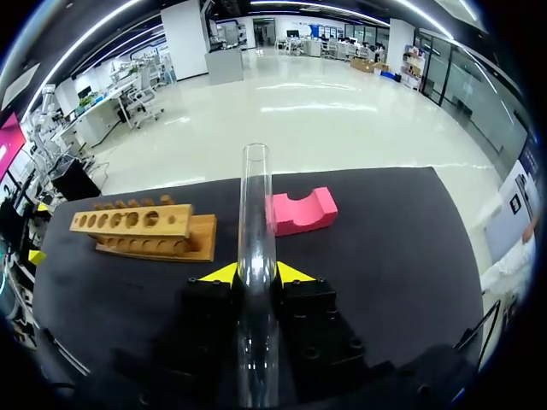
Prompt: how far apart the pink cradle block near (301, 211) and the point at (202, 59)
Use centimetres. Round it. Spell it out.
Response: five hundred centimetres

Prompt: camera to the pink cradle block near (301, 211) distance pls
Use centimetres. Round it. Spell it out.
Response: twenty-three centimetres

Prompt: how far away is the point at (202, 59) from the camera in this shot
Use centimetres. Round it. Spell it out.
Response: three hundred thirty-seven centimetres

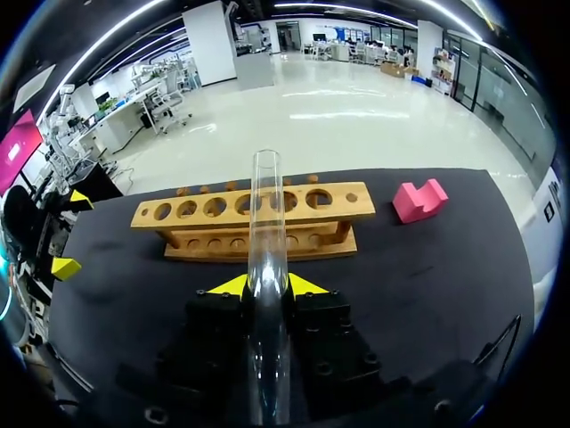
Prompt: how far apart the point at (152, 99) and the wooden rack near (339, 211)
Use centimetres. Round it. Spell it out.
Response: three hundred forty-eight centimetres

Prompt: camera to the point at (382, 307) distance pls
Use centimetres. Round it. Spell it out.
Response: sixteen centimetres

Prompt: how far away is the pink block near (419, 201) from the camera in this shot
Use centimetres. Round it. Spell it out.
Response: nineteen centimetres

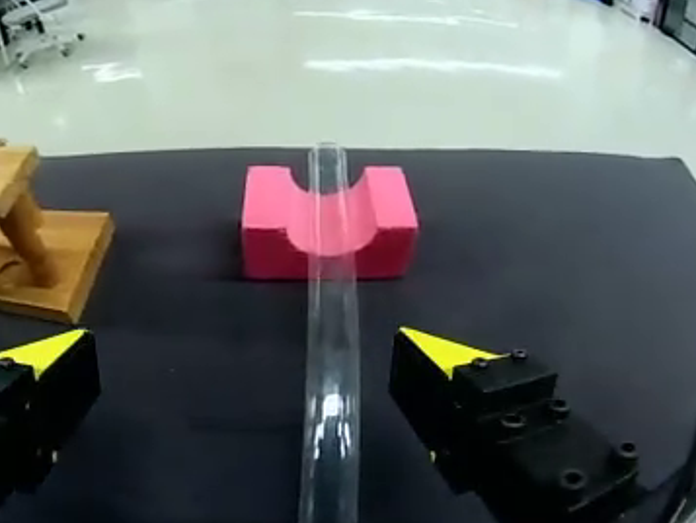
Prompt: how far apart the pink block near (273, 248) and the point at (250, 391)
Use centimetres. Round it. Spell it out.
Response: six centimetres

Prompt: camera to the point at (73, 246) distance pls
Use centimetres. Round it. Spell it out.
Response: eighteen centimetres

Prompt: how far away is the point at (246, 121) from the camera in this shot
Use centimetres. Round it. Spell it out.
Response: one hundred seventy-two centimetres

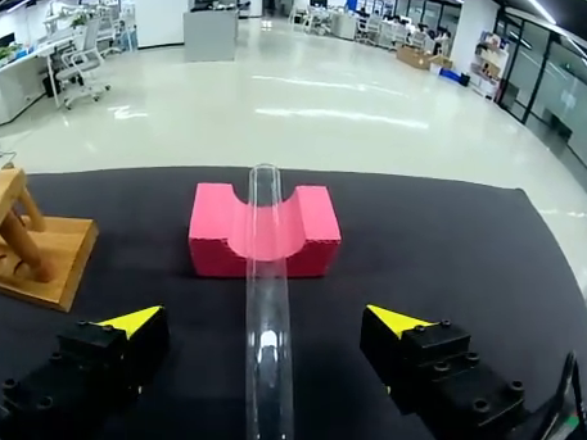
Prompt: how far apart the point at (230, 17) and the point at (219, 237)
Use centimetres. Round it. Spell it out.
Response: three hundred seventy-two centimetres

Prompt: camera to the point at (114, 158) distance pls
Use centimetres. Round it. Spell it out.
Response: one hundred forty-nine centimetres

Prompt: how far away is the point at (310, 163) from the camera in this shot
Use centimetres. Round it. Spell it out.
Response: one hundred seventy-one centimetres

